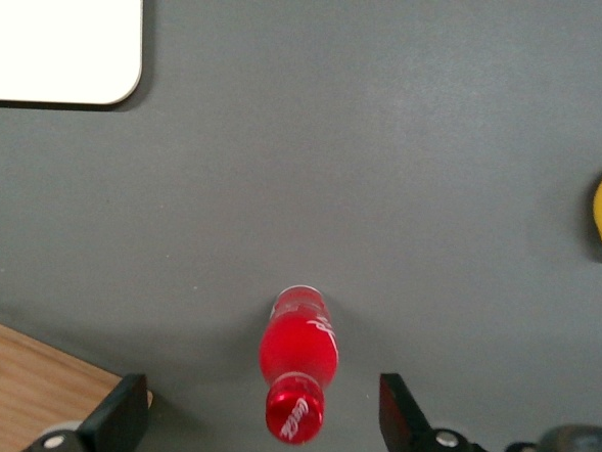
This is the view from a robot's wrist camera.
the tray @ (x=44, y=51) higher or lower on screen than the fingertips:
higher
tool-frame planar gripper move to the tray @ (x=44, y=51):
left by 202 millimeters and up by 199 millimeters
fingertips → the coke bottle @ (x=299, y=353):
76 millimeters
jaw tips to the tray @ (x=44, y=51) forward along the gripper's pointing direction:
215 millimeters
